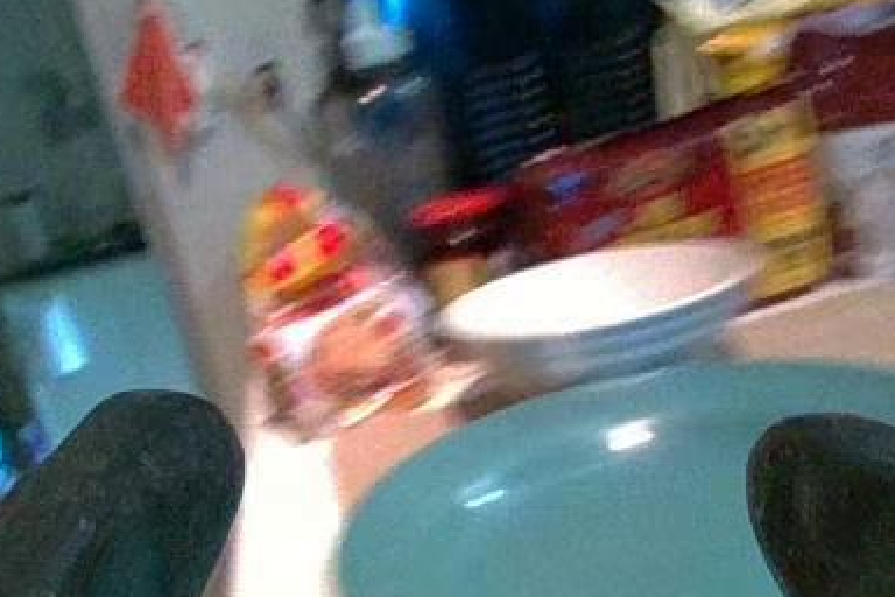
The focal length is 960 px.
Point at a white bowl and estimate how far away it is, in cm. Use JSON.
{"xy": [602, 297], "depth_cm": 52.6}
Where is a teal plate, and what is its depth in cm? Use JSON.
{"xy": [555, 565], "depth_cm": 33.6}
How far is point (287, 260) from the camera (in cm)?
54.5
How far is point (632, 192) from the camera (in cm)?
55.9
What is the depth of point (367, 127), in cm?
64.2
